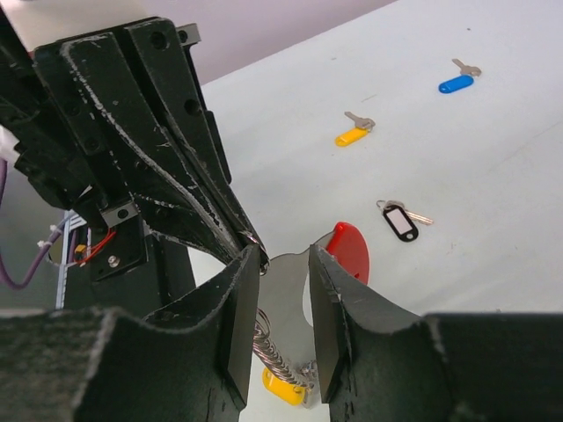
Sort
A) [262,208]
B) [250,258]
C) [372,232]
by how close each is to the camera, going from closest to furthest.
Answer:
[250,258] < [372,232] < [262,208]

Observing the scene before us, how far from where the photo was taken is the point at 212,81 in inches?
25.68

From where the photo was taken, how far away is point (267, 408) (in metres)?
0.286

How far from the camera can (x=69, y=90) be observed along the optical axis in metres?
0.154

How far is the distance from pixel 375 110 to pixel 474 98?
12.7 cm

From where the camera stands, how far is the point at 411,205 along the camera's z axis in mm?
372

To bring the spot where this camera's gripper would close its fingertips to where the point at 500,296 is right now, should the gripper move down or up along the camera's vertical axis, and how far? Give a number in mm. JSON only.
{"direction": "down", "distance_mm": 55}

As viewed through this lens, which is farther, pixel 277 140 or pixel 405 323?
pixel 277 140

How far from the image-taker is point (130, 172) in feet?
0.576

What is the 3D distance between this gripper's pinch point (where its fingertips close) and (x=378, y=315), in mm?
78

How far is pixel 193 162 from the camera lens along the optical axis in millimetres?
157

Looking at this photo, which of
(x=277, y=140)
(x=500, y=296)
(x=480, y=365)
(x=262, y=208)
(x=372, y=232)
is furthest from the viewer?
(x=277, y=140)

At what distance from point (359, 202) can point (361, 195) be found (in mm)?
10

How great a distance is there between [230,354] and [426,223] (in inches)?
12.56

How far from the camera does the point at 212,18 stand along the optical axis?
622 mm

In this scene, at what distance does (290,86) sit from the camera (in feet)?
1.877

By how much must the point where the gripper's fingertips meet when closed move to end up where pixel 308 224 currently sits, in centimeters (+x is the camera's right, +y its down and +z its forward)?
(2.7, -0.4, 24.1)

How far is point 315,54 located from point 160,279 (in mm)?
469

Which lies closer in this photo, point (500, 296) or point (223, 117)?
point (500, 296)

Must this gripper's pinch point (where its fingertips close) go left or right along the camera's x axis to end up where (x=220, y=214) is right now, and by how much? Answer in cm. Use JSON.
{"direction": "left", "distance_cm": 2.8}

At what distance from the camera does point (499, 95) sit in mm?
439

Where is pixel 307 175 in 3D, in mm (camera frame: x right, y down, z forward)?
(28, -48, 438)

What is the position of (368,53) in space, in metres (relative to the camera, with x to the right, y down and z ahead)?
(0.139, -0.270, 0.576)

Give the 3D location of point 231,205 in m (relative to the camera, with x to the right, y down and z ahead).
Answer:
(-0.024, -0.004, 0.155)

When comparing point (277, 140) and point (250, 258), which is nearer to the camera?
point (250, 258)

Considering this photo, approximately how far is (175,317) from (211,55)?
27.10 inches

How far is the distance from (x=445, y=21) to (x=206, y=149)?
1.954 feet
